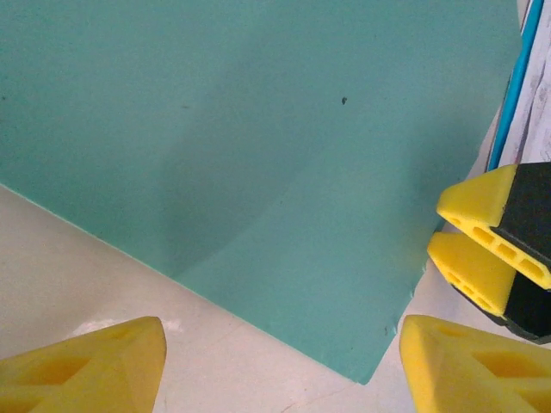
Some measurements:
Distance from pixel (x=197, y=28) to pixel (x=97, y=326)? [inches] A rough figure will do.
4
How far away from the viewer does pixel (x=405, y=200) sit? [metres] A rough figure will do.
0.21
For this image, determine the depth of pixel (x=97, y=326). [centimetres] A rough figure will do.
10
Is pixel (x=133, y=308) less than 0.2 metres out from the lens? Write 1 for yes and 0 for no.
1
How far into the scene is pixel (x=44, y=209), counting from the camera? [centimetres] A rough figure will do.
9
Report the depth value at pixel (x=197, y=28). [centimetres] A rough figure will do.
11
